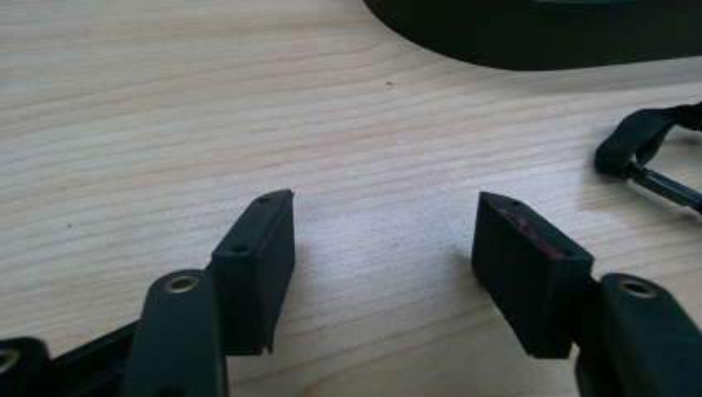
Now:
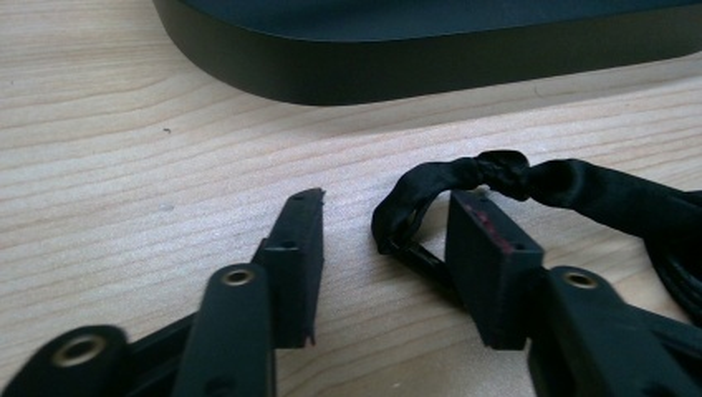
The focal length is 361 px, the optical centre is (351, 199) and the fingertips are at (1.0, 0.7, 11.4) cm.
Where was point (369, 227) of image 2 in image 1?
[585, 167]
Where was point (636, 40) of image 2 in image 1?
out of view
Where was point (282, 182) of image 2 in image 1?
[499, 128]
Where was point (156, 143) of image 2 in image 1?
[383, 93]
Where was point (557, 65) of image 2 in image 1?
out of view
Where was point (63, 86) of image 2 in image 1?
[297, 49]
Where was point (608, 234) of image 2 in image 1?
out of view
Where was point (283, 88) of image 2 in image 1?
[491, 51]
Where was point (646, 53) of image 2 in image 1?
out of view
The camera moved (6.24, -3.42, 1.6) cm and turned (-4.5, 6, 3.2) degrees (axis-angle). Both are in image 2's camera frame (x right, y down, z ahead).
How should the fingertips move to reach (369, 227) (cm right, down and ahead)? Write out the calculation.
Same point in image 1: (585, 167)
Lens distortion: small
With the camera's turn undone = (585, 167) rotated by (4.5, -6, -3.2) degrees = (534, 129)
Disparity in x = 534 - 369 = 165 px
Pixels from centre = 534 - 351 = 183 px
Depth = (focal length * move right - pixels from centre * move ahead) / disparity = (361 * 6.24 - 183 * 1.6) / 165 = (2252.64 - 292.8) / 165 = 1959.84 / 165 = 11.9 cm
Right of the camera = (x - centre x) * depth / focal length = (369 - 351) * 11.9 / 361 = 0.6 cm
Down from the camera = (y - centre y) * depth / focal length = (227 - 199) * 11.9 / 361 = 0.9 cm
Offset = (right, down, depth) - fingertips = (0.6, 0.9, 11.9) - (1.0, 0.7, 11.4) = (-0.4, 0.2, 0.5) cm
Would the fingertips close on that exact spot? yes
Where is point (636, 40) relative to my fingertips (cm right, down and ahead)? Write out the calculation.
Same point in image 1: out of view, so can't triangulate
Depth by eye ≈ 14.2 cm
Right of the camera ≈ 11.4 cm
Down from the camera ≈ -6.3 cm
Offset = (right, down, depth) - fingertips = (11.4, -6.3, 14.2) - (1.0, 0.7, 11.4) = (10.4, -7.0, 2.8) cm
Would the fingertips close on that exact spot? no
